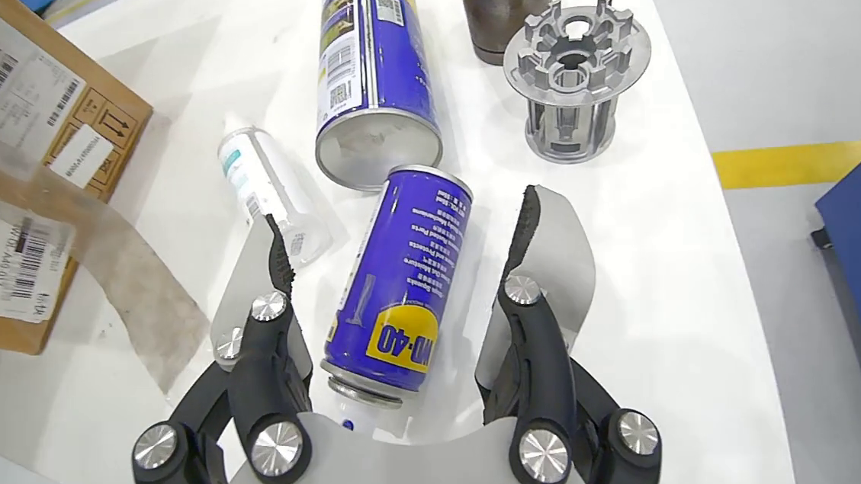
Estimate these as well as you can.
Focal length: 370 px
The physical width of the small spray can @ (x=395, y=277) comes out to 4.1 cm.
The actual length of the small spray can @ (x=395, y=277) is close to 10.1 cm.
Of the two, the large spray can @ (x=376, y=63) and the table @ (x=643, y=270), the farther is the large spray can.
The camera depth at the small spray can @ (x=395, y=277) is 15.1 cm.
